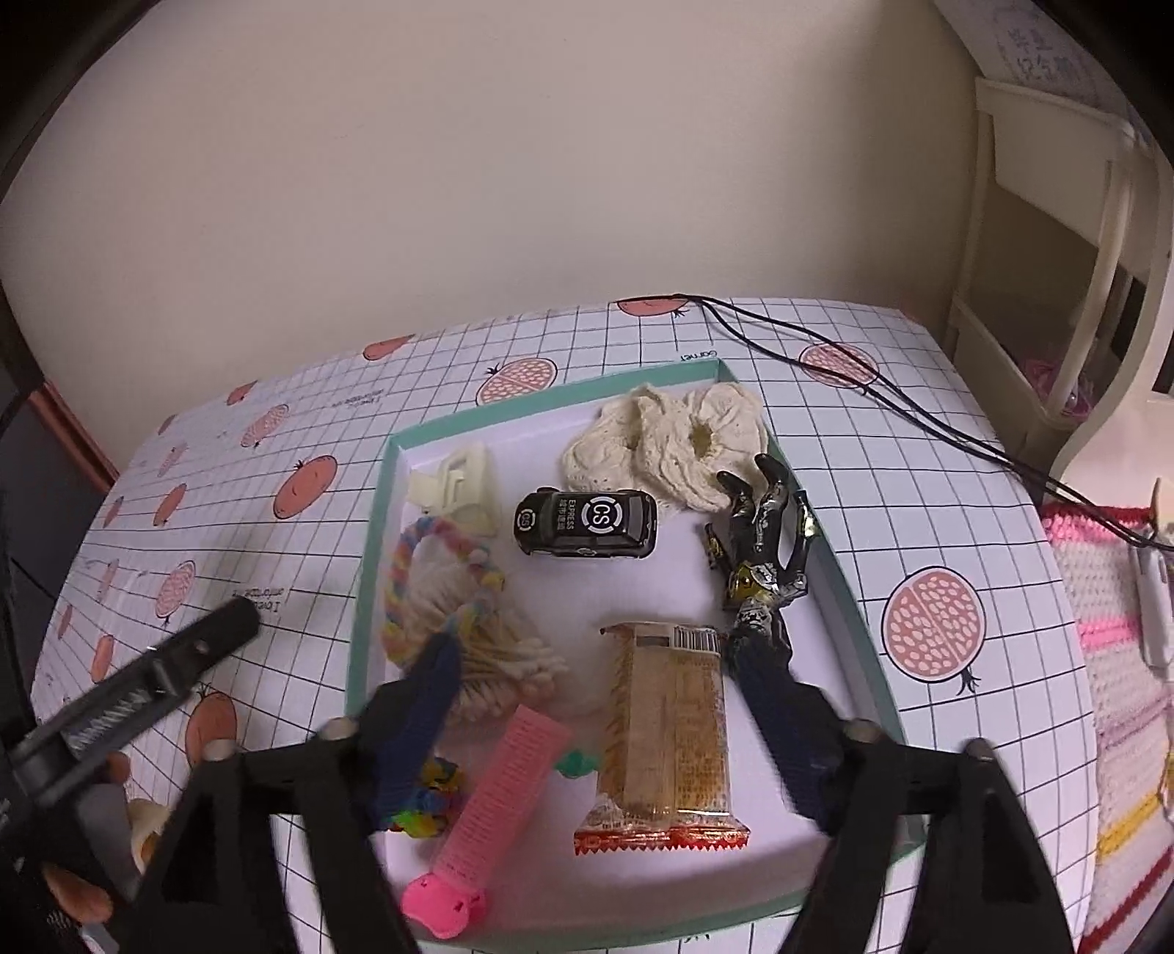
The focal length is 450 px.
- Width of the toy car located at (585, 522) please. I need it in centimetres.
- about 3 cm
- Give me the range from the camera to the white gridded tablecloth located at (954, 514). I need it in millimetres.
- about 211 mm
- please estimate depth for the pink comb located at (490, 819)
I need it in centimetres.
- about 14 cm
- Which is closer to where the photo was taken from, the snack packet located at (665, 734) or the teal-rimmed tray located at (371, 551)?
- the snack packet
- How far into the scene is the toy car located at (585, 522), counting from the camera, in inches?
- about 8 in
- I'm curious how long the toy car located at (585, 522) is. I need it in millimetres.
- about 73 mm
